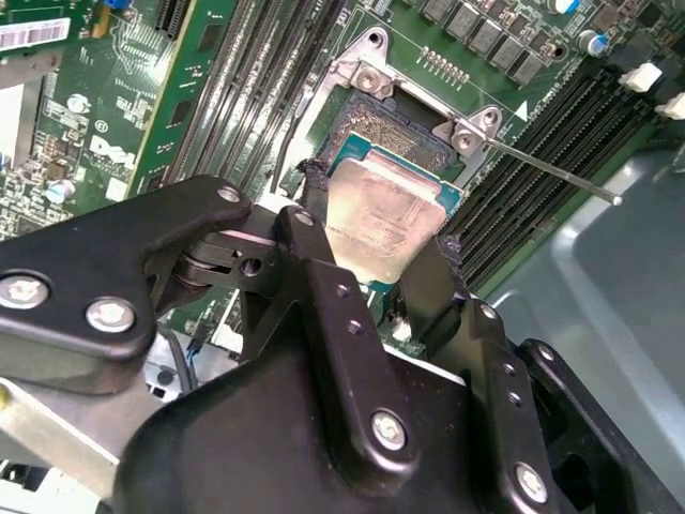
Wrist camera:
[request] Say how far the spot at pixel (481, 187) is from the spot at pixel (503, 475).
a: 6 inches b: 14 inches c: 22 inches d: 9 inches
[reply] a
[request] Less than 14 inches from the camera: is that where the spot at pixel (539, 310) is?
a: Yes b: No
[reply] a
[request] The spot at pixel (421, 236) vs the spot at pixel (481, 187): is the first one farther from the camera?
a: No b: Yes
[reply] a
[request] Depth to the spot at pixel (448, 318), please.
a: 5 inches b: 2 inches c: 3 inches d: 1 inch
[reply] a
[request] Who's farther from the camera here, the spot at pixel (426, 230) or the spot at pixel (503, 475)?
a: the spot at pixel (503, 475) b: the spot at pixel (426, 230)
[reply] b
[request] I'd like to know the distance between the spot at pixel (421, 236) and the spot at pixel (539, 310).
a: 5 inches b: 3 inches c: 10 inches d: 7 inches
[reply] b
